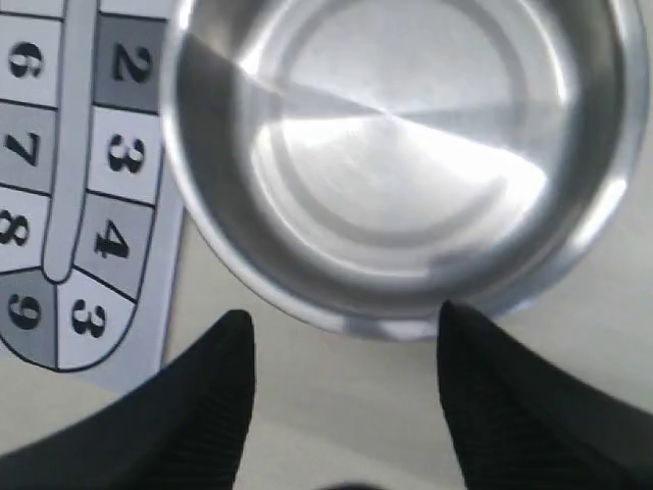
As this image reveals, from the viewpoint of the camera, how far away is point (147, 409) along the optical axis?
73mm

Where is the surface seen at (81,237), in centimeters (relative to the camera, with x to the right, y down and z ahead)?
(-13.1, 0.7, 27.1)

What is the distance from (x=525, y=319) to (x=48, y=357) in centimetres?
24.7

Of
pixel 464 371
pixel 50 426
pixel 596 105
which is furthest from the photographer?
pixel 50 426

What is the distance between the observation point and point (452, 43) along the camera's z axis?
8.75 inches

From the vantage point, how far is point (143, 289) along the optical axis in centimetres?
26.2

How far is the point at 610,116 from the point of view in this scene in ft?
0.594

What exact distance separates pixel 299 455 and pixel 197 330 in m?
0.078

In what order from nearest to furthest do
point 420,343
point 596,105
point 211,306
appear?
1. point 596,105
2. point 420,343
3. point 211,306

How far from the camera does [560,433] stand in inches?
2.47

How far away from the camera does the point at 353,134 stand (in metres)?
0.234

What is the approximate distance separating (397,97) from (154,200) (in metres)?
0.132

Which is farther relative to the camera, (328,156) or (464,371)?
(328,156)

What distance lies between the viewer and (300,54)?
239 millimetres

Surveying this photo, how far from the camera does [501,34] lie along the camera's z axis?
21.7cm

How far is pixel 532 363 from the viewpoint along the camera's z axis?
0.280ft

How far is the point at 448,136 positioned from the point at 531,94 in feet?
0.122

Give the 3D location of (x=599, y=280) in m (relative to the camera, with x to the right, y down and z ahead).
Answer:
(0.112, 0.023, 0.208)

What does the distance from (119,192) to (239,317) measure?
183 millimetres

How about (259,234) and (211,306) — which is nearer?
(259,234)

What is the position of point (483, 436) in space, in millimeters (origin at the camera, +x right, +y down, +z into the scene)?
(28, 38, 91)

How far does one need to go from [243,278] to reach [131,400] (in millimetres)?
129
